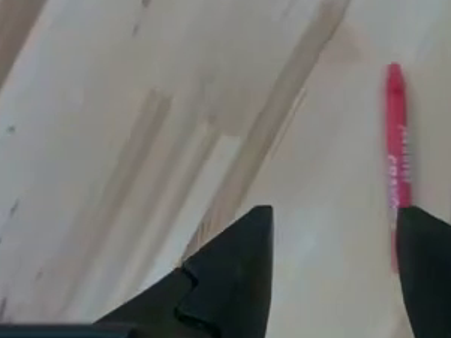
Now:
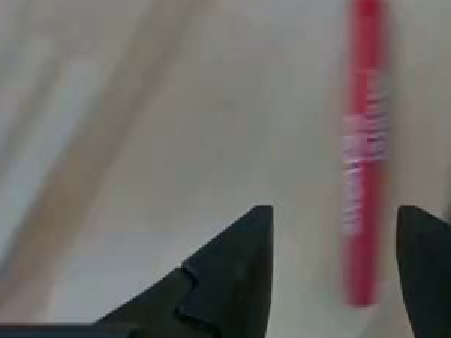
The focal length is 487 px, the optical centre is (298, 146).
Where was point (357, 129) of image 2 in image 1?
[395, 163]
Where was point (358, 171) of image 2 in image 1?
[397, 189]
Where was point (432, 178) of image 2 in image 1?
[444, 191]
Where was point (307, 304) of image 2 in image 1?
[370, 279]
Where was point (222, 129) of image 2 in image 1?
[312, 169]
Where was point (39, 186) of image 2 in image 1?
[203, 211]
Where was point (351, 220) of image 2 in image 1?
[394, 221]
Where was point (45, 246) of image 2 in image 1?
hidden
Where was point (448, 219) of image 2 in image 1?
out of view
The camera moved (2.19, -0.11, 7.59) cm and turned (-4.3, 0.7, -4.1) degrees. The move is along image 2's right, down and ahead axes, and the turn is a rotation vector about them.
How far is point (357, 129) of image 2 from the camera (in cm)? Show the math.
Same point in image 1: (395, 163)
Lens distortion: small
Without the rotation = (395, 163) rotated by (4.3, -0.7, 4.1) degrees = (389, 133)
Disparity in x = 389 - 357 = 32 px
Pixels from centre = 389 - 298 = 91 px
Depth = (focal length · move right - pixels from centre · move ahead) / disparity = (487 · 2.19 - 91 · 7.59) / 32 = (1066.53 - 690.69) / 32 = 375.84 / 32 = 11.7 cm
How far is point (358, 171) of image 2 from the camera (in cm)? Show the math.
Same point in image 1: (397, 189)
Lens distortion: small
Without the rotation = (397, 189) rotated by (4.3, -0.7, 4.1) degrees = (388, 159)
Disparity in x = 388 - 358 = 30 px
Pixels from centre = 388 - 298 = 90 px
Depth = (focal length · move right - pixels from centre · move ahead) / disparity = (487 · 2.19 - 90 · 7.59) / 30 = (1066.53 - 683.1) / 30 = 383.43 / 30 = 12.8 cm
